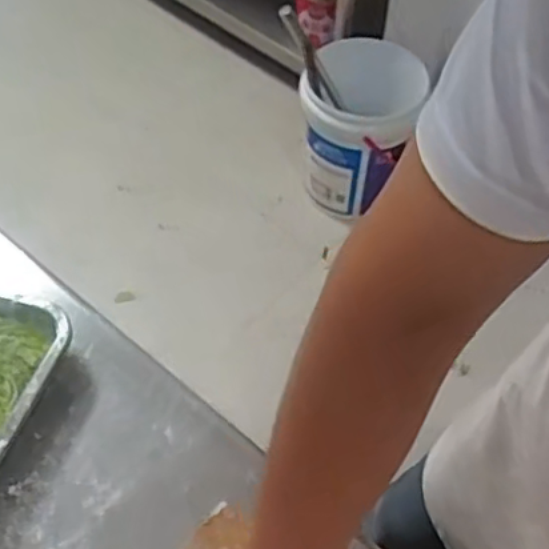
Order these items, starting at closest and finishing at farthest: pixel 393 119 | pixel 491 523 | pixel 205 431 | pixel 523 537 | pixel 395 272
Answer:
pixel 395 272 < pixel 523 537 < pixel 491 523 < pixel 205 431 < pixel 393 119

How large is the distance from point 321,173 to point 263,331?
40.6 cm

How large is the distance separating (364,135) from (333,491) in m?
1.33

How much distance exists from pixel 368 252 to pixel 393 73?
1.37 m

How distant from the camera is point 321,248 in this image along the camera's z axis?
187.0 centimetres

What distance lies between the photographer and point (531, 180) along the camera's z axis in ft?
1.05

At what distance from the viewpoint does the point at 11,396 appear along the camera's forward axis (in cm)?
71.9

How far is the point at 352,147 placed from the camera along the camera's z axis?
1730 millimetres

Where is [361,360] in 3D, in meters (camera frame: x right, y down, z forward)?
(0.048, 0.047, 0.412)

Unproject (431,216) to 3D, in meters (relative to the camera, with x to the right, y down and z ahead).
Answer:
(0.080, -0.030, 0.386)

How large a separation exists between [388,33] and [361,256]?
5.261 ft

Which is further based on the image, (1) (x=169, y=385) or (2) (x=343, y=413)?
(1) (x=169, y=385)

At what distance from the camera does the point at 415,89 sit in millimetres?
1653

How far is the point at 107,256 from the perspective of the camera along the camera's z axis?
1867 mm

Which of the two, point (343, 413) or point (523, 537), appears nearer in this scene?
point (343, 413)

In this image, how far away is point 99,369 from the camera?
78.0 centimetres

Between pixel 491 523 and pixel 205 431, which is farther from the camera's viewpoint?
pixel 205 431

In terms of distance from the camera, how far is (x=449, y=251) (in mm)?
389

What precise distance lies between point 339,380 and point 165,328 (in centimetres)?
142.4

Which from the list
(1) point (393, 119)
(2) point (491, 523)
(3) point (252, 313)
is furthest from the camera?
(3) point (252, 313)

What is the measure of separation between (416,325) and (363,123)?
130.7cm

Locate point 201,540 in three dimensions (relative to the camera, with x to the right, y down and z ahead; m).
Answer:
(-0.063, 0.229, 0.642)

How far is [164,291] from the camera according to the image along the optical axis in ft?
6.02
